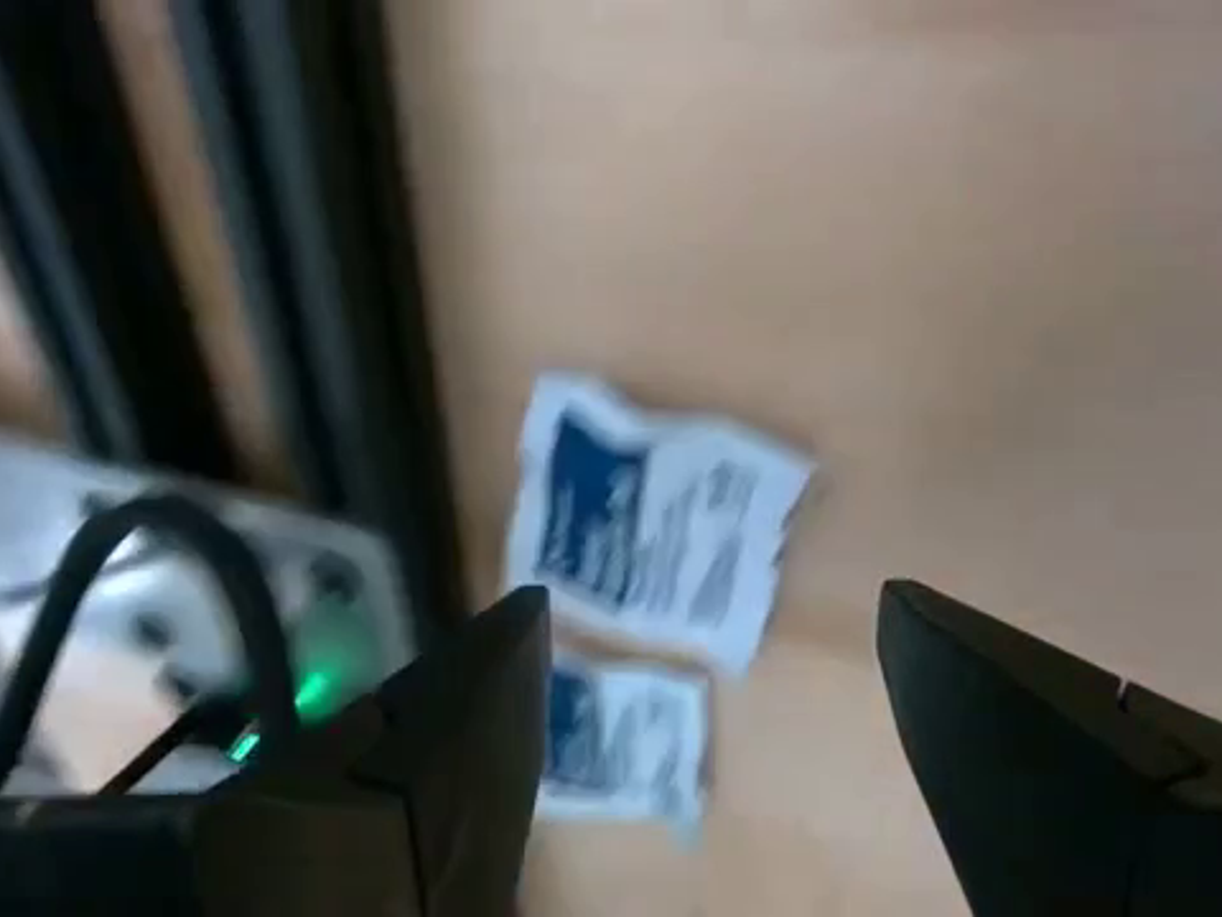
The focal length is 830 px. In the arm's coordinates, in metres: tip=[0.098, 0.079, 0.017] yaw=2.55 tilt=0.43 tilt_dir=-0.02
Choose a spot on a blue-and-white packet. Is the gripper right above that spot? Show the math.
Blue-and-white packet: at (658, 492)
Going straight down, the gripper lands at: (755, 510)
Gap right in the picture ≈ -0.016 m
Gap up in the picture ≈ 0.000 m
Picture right, in the arm's axes = (cos(yaw), sin(yaw)) = (cos(2.55), sin(2.55)) = (-0.830, 0.558)
Picture up, in the arm's axes = (-sin(yaw), cos(yaw)) = (-0.558, -0.830)
Move = gap right · picture right + gap up · picture up = -0.016 · (-0.830, 0.558) + 0.000 · (-0.558, -0.830) = (0.013, -0.009) m
New position = tip + move = (0.098, 0.079) + (0.013, -0.009) = (0.111, 0.070) m
Length of the move = √(0.013² + (-0.009)²) = 0.016 m
Lined up (within 0.02 m)? 0.016 < 0.02, so yes
